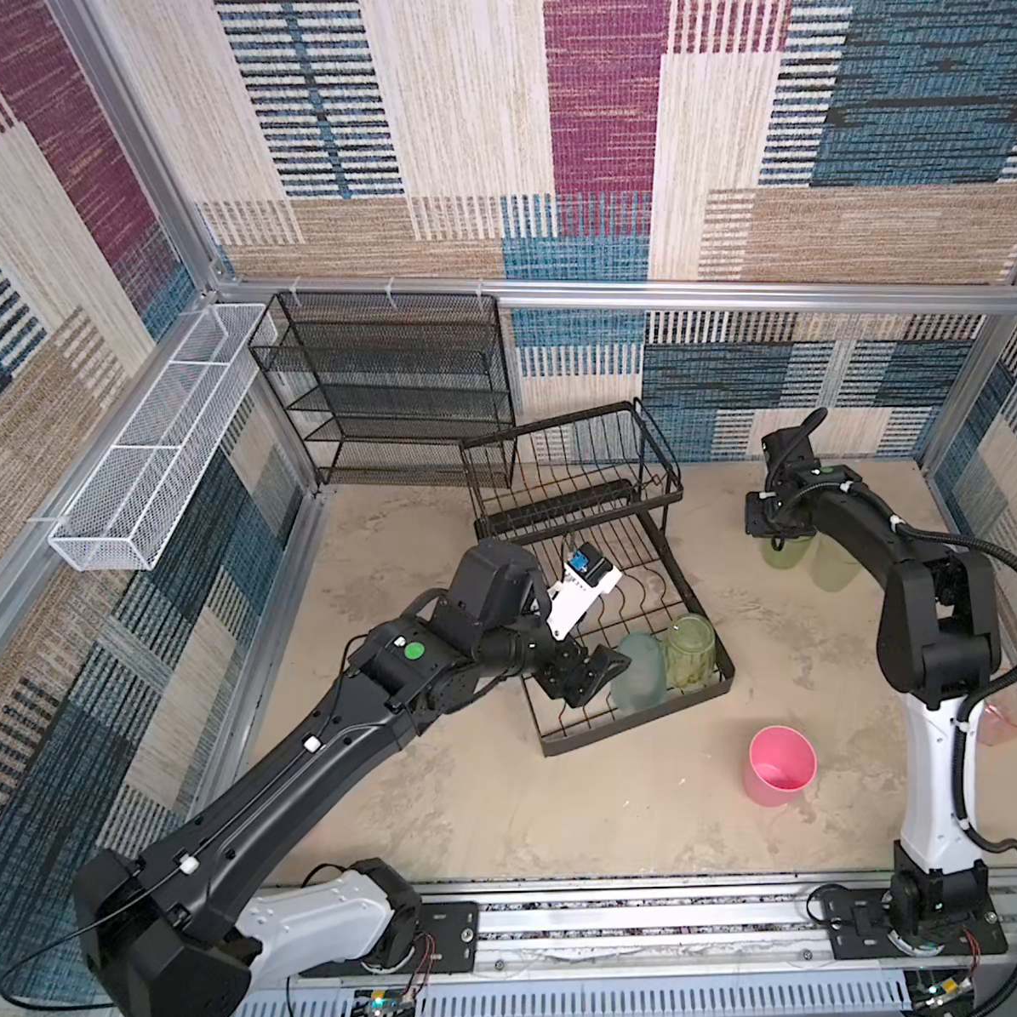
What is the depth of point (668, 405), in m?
1.18
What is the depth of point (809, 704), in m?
0.94
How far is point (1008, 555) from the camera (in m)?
0.54
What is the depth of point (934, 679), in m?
0.60
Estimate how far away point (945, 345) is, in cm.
108.4
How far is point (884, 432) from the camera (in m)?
1.23
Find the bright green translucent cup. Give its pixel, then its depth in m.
(690, 637), 0.891 m
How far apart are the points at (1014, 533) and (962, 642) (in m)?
0.56
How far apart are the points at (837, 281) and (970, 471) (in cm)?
43.9
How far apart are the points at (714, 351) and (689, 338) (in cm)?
5.3
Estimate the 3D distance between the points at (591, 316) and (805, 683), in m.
0.66
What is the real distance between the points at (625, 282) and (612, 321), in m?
0.07
